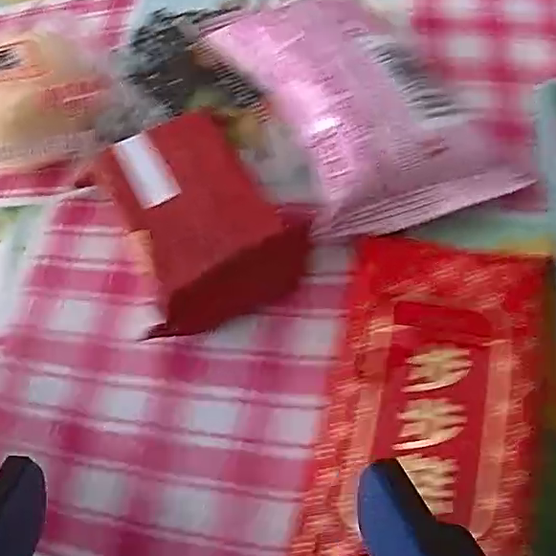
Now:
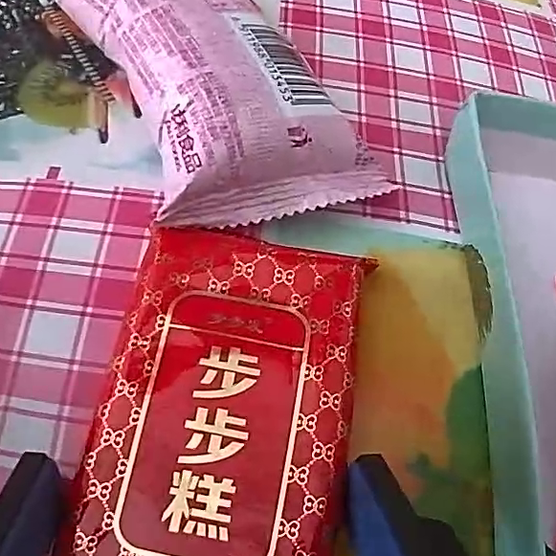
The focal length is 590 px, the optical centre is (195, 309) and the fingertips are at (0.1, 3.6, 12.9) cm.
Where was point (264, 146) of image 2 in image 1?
[407, 160]
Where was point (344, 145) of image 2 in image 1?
[476, 150]
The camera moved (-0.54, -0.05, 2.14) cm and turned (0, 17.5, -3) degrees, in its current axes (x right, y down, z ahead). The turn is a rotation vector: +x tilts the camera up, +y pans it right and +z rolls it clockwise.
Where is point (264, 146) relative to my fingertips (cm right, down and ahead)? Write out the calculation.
In image 1: (407, 160)
Lens distortion: too large to triangulate
Depth ≈ 13.3 cm
Right of the camera = (x − centre x) × depth ÷ focal length = (264 − 195) × 13.3 ÷ 590 = 1.6 cm
Down from the camera = (y − centre y) × depth ÷ focal length = (146 − 309) × 13.3 ÷ 590 = -3.7 cm
Offset = (right, down, depth) − fingertips = (1.6, -3.7, 13.3) − (0.1, 3.6, 12.9) = (1.5, -7.3, 0.4) cm
Is that point where the fingertips would close? no
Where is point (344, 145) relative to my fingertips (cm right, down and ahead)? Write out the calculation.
In image 1: (476, 150)
Lens distortion: too large to triangulate
Depth ≈ 14.1 cm
Right of the camera ≈ 3.7 cm
Down from the camera ≈ -4.1 cm
Offset = (right, down, depth) − fingertips = (3.7, -4.1, 14.1) − (0.1, 3.6, 12.9) = (3.6, -7.7, 1.2) cm
Is that point where the fingertips would close? no
